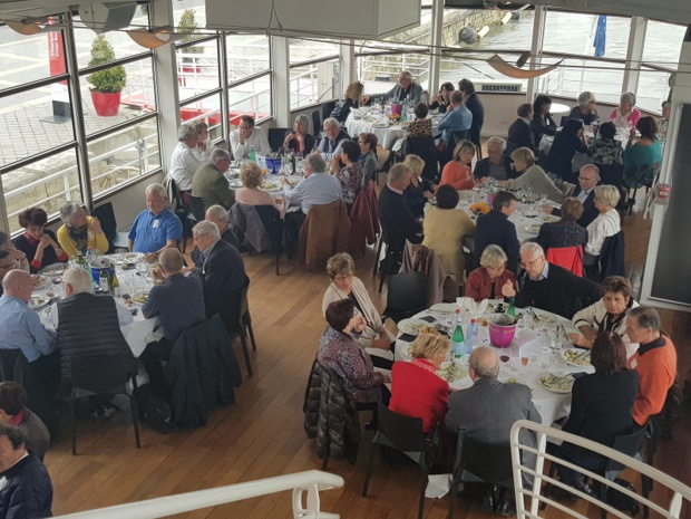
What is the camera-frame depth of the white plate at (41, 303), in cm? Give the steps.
Edges: (29, 303), (49, 303)
Physical size across the view ≈ 14.7 cm
Size in the image = 49 - 29 = 20 px
Focal length ≈ 780 px
Depth = focal length · physical size / size in the image = 780 · 14.7 / 20 = 573.3 cm
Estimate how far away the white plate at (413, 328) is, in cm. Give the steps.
Edges: (399, 322), (431, 328)
Physical size across the view ≈ 23.3 cm
Size in the image = √((431 - 399)² + (328 - 322)²) = 33 px
Depth = focal length · physical size / size in the image = 780 · 23.3 / 33 = 550.7 cm
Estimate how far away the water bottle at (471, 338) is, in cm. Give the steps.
Edges: (473, 318), (469, 353)
Physical size across the view ≈ 24.4 cm
Size in the image = √((473 - 469)² + (353 - 318)²) = 35 px
Depth = focal length · physical size / size in the image = 780 · 24.4 / 35 = 543.8 cm
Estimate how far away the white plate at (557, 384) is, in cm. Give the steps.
Edges: (539, 379), (574, 381)
Physical size across the view ≈ 21.9 cm
Size in the image = √((574 - 539)² + (381 - 379)²) = 35 px
Depth = focal length · physical size / size in the image = 780 · 21.9 / 35 = 488.1 cm
